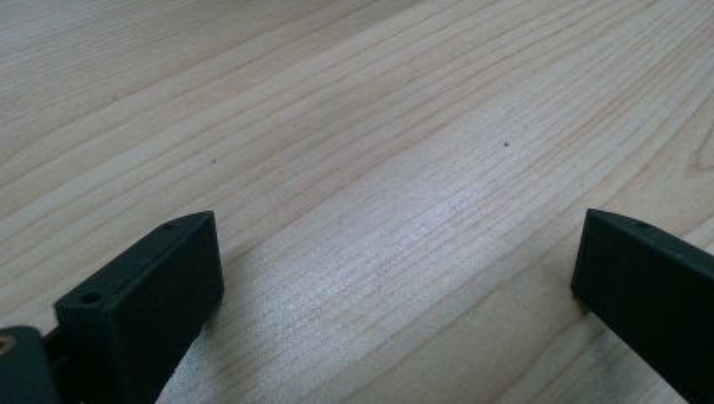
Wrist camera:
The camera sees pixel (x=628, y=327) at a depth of 7.2 cm.
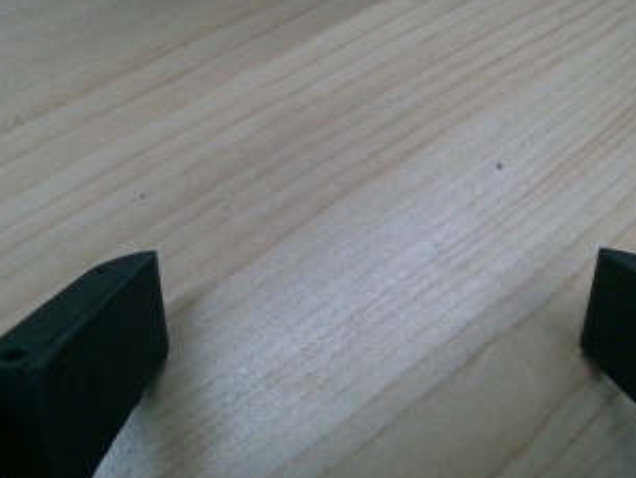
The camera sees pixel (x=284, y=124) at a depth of 13.5 cm.
